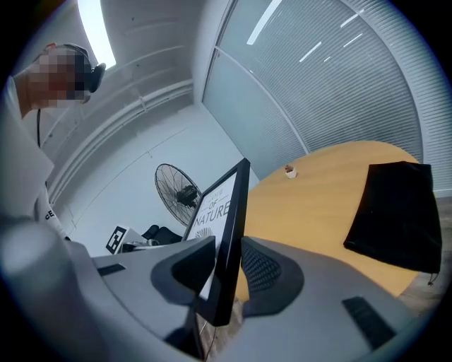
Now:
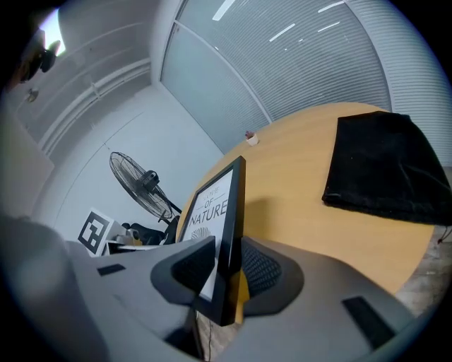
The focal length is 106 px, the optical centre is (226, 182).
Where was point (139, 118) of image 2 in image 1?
[181, 134]
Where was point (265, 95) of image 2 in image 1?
[302, 125]
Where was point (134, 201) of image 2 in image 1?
[167, 207]
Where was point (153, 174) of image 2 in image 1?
[193, 188]
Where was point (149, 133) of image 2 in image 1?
[189, 148]
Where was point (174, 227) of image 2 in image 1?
hidden
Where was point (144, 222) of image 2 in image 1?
[172, 227]
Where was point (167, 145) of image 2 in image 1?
[205, 161]
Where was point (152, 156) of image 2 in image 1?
[190, 170]
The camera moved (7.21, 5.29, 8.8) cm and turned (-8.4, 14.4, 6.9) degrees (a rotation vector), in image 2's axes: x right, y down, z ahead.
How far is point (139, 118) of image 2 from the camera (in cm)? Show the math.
Match in image 1: (181, 134)
Lens distortion: too large to triangulate
Depth ≈ 137.8 cm
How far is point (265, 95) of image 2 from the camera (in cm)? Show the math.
Match in image 1: (302, 125)
Lens distortion: too large to triangulate
Depth ≈ 80.3 cm
